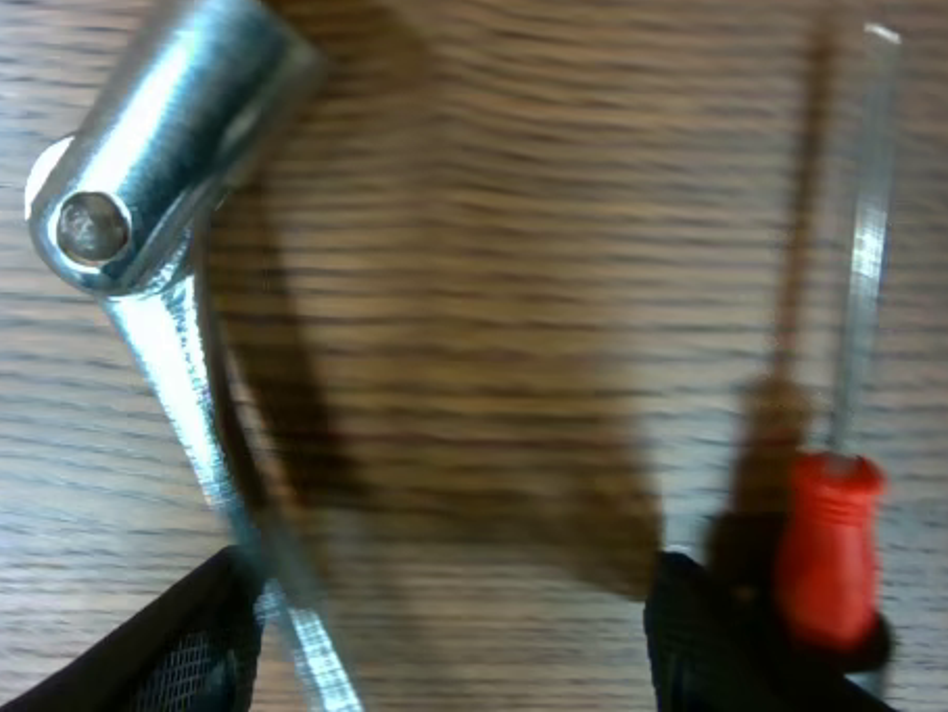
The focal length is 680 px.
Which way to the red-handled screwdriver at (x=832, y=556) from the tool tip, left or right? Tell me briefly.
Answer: Right!
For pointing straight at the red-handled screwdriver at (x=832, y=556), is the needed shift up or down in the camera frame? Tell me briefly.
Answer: It's up.
